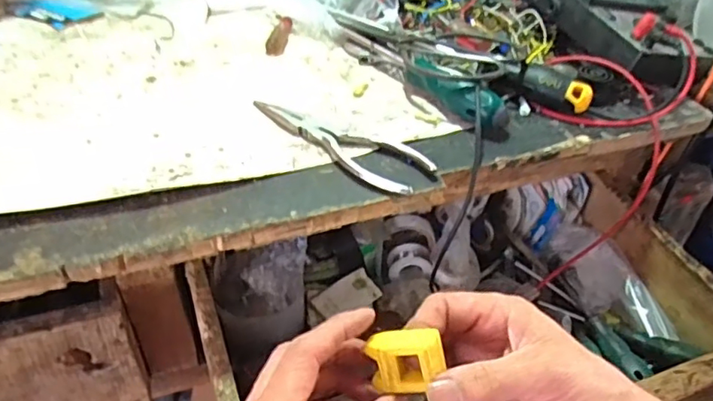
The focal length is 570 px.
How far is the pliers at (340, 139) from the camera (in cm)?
42.5
